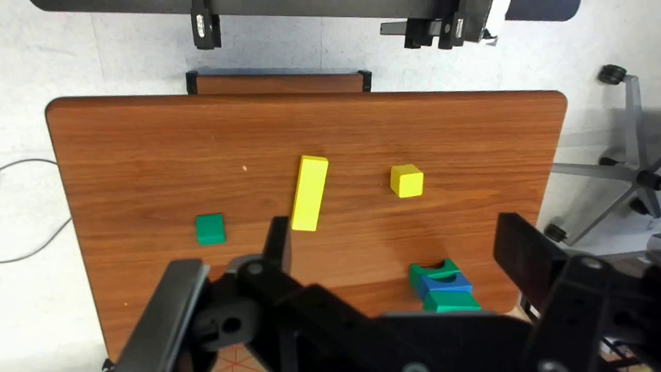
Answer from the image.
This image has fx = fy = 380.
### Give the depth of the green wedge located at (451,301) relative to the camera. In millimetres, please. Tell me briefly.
I'd estimate 455 millimeters.

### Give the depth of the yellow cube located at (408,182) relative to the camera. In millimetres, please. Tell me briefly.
I'd estimate 427 millimeters.

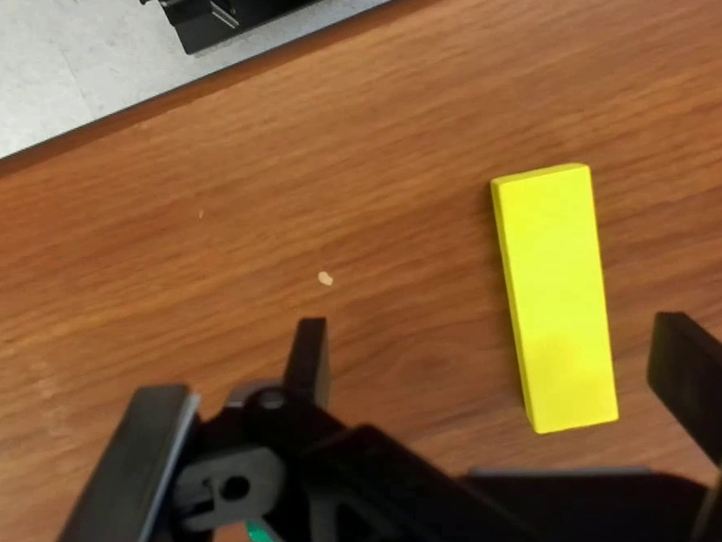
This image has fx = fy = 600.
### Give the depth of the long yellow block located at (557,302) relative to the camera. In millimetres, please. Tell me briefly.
I'd estimate 198 millimeters.

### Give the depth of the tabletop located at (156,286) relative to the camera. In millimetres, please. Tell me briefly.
I'd estimate 221 millimeters.

